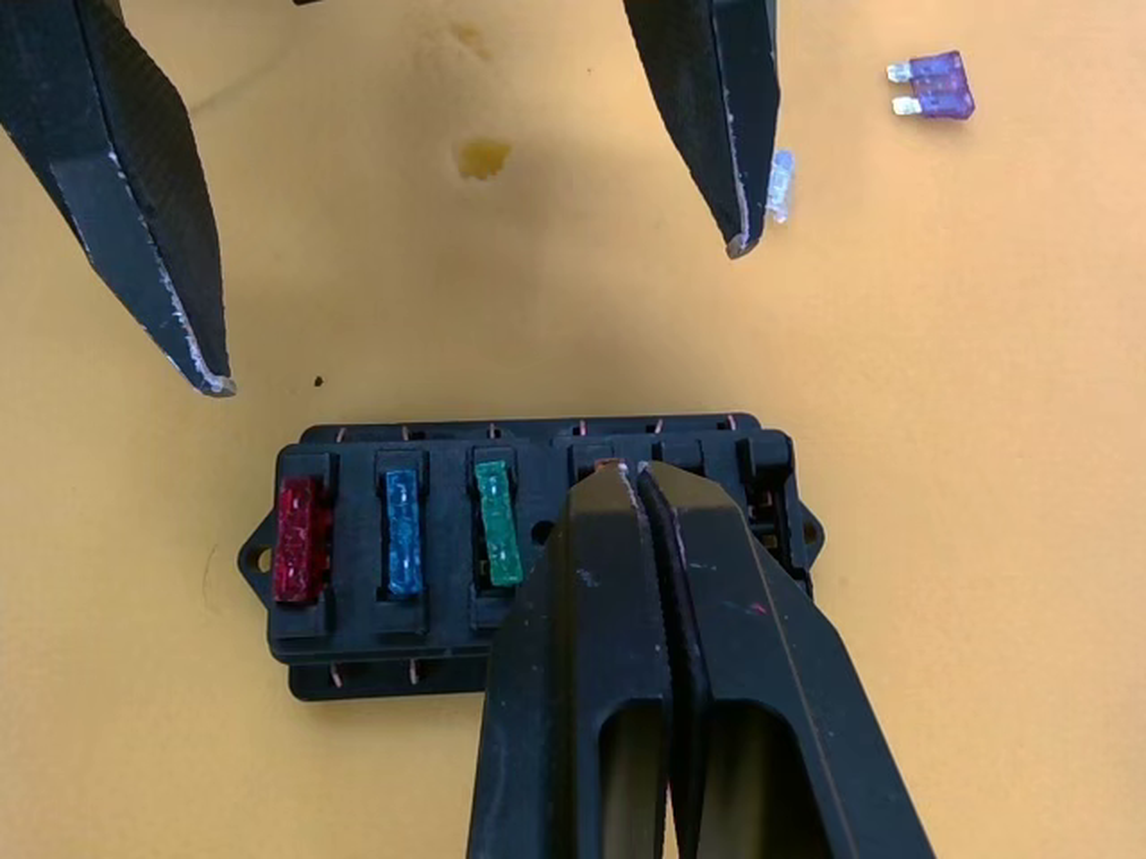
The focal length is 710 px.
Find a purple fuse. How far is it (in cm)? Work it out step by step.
Pixel: (937, 83)
Edges: (892, 98), (967, 83)
Span in the image = √((967 − 892)² + (98 − 83)²) = 76 px
Physical span ≈ 1.9 cm
Depth = focal length × physical span / span in the image = 710 × 1.9 / 76 = 17.8 cm
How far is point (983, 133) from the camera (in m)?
0.180
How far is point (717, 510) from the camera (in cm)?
7.7
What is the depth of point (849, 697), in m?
0.061
